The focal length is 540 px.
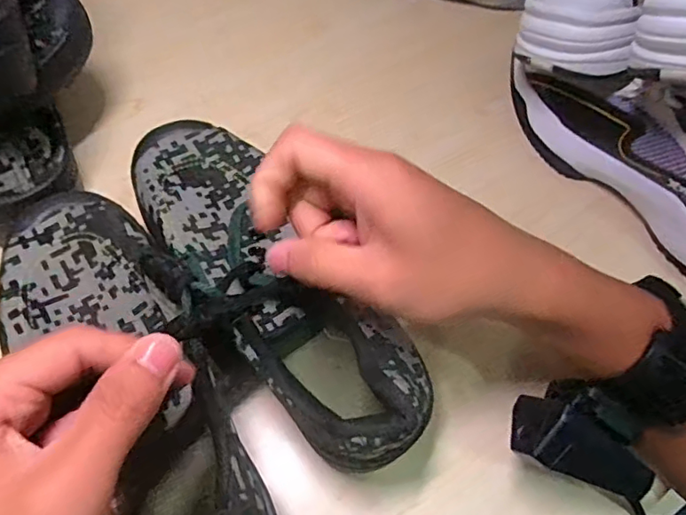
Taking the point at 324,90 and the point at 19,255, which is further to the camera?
the point at 324,90

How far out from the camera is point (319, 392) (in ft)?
1.000

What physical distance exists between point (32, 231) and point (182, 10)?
261mm

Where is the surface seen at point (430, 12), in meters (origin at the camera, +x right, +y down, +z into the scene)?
(0.080, -0.223, 0.492)

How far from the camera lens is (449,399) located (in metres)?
0.320

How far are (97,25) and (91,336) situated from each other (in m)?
0.358

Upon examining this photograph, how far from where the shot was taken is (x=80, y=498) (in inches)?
6.13

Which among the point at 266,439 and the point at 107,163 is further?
the point at 107,163

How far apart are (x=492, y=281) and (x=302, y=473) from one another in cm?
15.6

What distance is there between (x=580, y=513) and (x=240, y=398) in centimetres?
19.8

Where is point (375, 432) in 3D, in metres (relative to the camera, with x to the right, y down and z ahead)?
(0.014, 0.076, 0.235)

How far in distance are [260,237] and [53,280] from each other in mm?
118

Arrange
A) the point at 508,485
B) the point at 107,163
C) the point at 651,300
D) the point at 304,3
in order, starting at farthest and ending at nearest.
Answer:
the point at 304,3 → the point at 107,163 → the point at 508,485 → the point at 651,300

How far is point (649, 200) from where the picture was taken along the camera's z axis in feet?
1.184

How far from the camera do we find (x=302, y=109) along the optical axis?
1.403 ft

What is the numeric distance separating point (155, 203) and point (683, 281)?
1.147 feet

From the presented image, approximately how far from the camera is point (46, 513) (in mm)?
151

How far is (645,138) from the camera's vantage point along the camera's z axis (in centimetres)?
34.8

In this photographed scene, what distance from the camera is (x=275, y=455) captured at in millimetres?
299

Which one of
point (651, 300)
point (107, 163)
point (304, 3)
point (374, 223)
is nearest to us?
point (374, 223)

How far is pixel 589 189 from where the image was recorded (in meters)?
0.396

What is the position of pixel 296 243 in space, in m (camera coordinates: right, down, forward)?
(-0.021, -0.006, 0.245)

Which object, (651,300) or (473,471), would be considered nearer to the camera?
(651,300)
